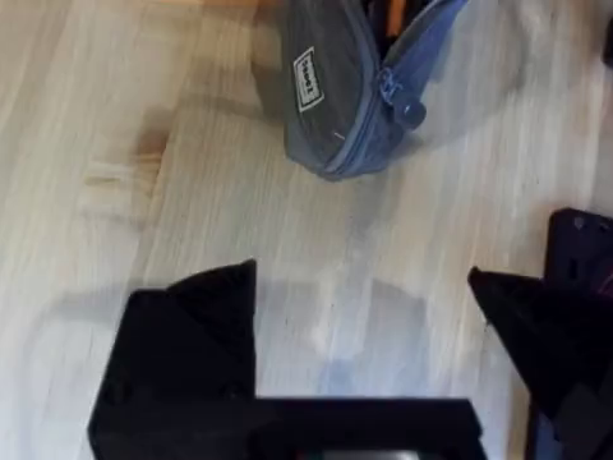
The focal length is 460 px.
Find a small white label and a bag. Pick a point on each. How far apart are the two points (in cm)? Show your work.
Small white label: at (309, 91), depth ≈ 30.1 cm
Bag: at (353, 106), depth ≈ 27.1 cm
Difference in the image plane ≈ 2.9 cm
Depth difference = 30.1 - 27.1 = 3.0 cm
Total distance = √(difference in the image plane² + depth difference²) = √(2.9² + 3.0²) = 4.2 cm
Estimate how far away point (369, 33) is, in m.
0.263
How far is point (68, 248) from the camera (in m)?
0.309
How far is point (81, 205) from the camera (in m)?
0.314
